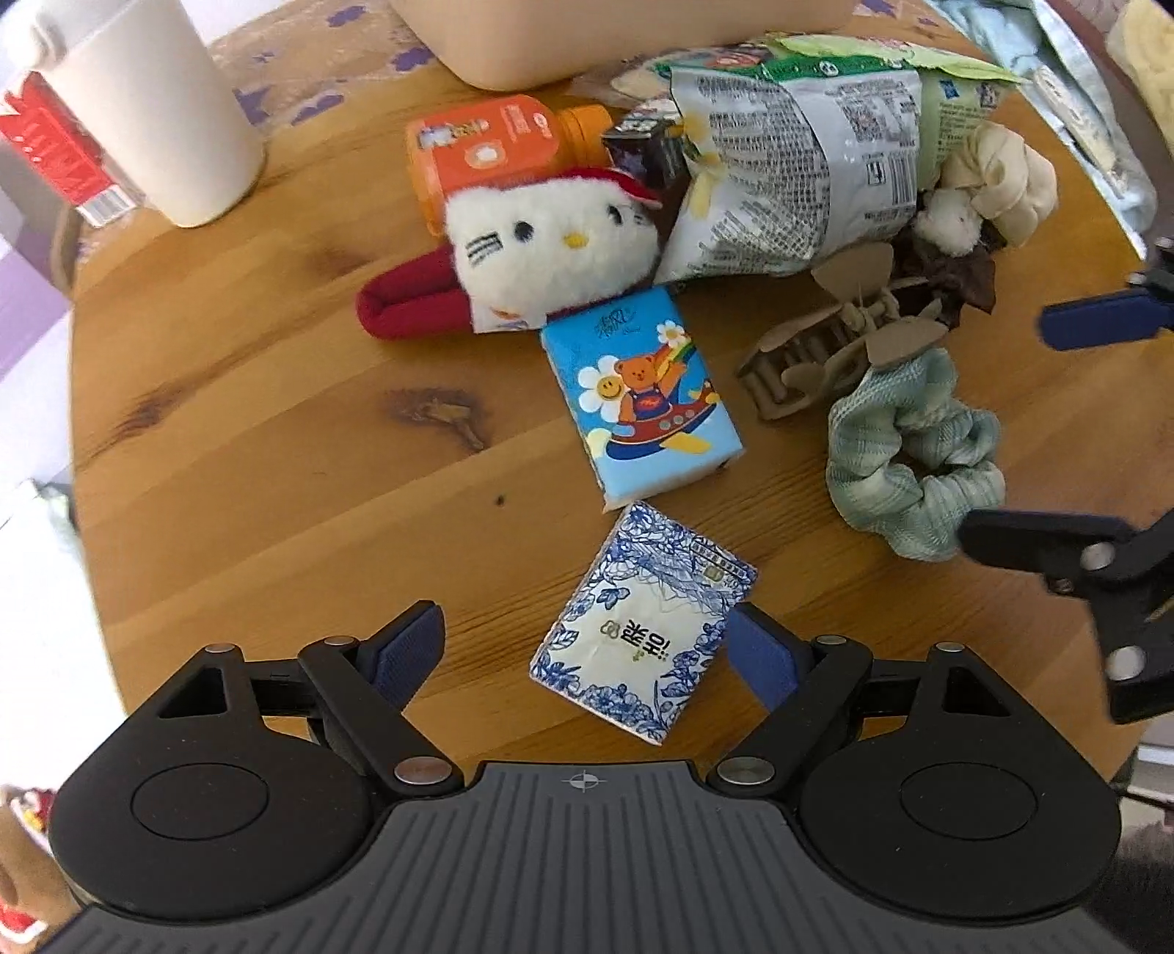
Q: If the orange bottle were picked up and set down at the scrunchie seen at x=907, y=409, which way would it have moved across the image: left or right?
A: Right.
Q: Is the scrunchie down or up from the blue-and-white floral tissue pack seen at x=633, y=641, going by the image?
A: Up.
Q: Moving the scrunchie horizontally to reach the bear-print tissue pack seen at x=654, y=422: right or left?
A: Left.
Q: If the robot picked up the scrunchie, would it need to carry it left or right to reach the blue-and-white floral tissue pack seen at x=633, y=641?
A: Left.
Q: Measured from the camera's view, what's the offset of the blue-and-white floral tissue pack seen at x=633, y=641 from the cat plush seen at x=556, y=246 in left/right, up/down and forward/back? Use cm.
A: 2.2 centimeters right, 11.1 centimeters down, 0.5 centimeters forward.
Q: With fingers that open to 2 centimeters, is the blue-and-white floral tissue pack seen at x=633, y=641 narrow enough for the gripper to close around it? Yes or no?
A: No.
